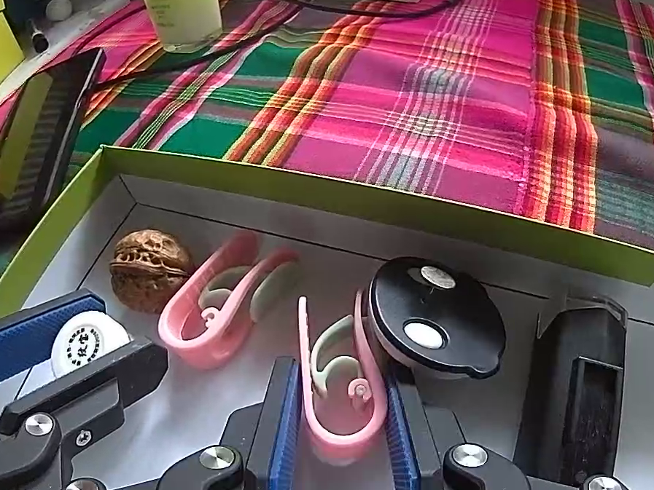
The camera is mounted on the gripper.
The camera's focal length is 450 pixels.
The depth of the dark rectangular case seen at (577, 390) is 10 cm.
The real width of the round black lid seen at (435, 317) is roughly 4 cm.
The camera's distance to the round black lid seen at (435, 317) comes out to 12 cm.
